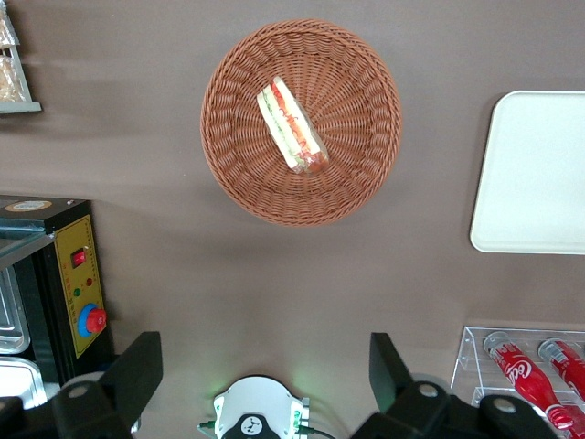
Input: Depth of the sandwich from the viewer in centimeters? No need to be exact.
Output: 47 centimeters
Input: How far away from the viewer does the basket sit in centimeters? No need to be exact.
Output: 56 centimeters
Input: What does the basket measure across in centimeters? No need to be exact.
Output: 29 centimeters
